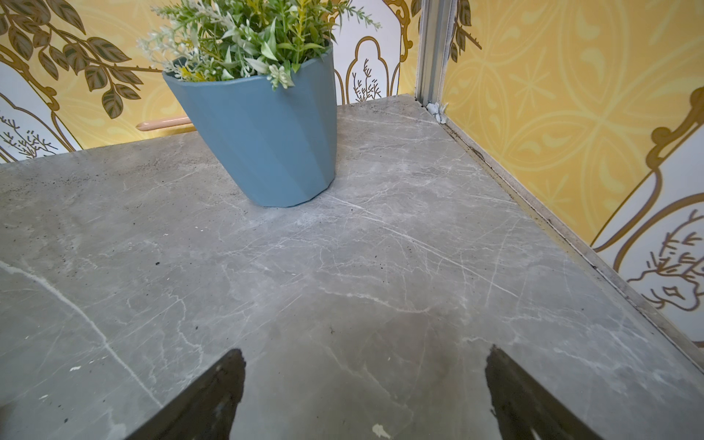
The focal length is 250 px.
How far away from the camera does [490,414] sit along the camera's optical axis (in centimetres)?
14.3

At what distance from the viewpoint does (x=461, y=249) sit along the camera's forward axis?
0.224 m

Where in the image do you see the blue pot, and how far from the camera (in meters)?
(262, 145), 0.205 meters

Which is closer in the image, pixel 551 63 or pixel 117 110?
pixel 551 63

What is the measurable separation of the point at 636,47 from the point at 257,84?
0.306 m

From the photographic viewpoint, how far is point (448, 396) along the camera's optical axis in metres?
0.150

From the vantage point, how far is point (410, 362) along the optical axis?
16.4 centimetres

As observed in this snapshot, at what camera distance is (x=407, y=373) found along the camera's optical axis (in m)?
0.159

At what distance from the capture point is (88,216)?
11.21 inches

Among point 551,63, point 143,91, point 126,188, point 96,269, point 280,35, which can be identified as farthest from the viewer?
point 143,91

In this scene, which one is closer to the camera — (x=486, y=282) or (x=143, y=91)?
(x=486, y=282)

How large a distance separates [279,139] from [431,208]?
161 mm

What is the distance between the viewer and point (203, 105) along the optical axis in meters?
0.181

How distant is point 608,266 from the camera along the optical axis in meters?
0.238

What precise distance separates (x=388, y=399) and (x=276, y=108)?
202 millimetres

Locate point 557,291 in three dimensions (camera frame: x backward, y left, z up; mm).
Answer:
(-192, -154, -50)

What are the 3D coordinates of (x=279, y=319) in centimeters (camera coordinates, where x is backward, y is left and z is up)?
(-18.8, 6.1, -6.9)

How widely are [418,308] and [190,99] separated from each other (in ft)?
0.735
